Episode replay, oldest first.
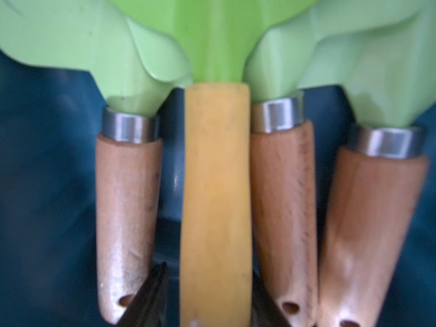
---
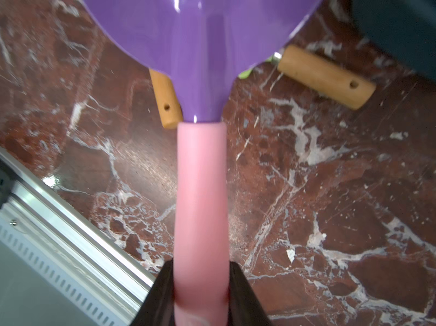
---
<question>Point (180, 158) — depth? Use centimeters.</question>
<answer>Close to 6.3 cm.</answer>
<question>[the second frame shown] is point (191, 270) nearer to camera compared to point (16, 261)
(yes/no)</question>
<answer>Yes.</answer>
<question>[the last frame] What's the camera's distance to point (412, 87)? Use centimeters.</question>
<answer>About 19.6 cm from the camera.</answer>
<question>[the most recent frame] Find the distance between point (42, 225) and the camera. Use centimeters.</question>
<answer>25.6 cm or so.</answer>
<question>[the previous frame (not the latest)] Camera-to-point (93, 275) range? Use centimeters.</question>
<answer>About 8.9 cm from the camera.</answer>
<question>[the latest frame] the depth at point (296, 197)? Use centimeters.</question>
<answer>Looks like 22.1 cm.</answer>
